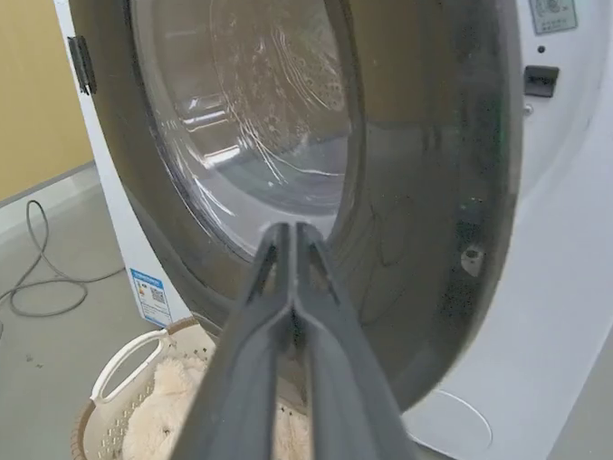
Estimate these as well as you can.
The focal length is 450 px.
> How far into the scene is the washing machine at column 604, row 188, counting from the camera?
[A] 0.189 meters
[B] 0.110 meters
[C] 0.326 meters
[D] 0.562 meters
C
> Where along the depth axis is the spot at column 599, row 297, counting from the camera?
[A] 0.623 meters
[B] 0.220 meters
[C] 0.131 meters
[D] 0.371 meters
D
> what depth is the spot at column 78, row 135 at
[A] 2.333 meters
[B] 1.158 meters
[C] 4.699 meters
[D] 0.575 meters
B
